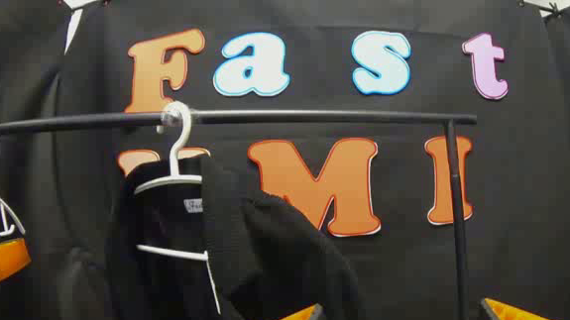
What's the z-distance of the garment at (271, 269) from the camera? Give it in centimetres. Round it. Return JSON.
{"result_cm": 29}
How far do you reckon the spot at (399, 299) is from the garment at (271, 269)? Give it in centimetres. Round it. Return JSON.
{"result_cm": 84}
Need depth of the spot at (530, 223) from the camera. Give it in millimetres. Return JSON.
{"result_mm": 897}
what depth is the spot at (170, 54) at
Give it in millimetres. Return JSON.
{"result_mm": 1016}
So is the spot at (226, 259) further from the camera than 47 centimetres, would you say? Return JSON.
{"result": false}
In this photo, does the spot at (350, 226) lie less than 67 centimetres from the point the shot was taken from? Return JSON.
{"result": false}
